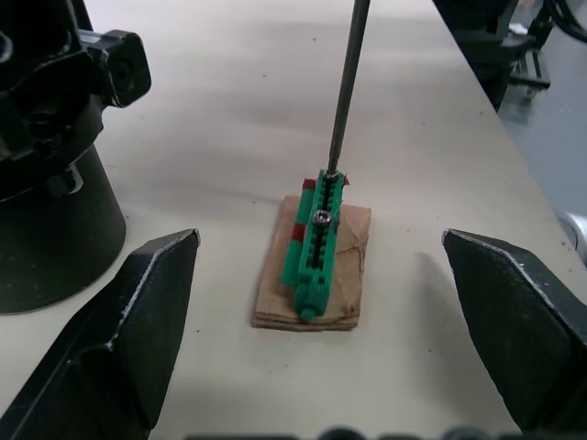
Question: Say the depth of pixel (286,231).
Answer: 11.5cm.

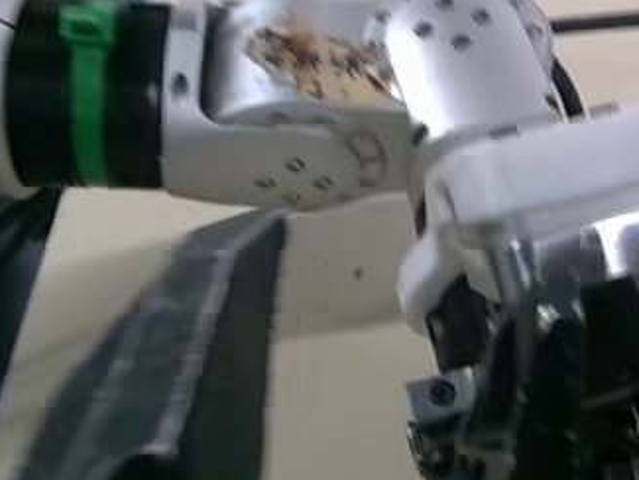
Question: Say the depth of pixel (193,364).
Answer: 6.7cm.

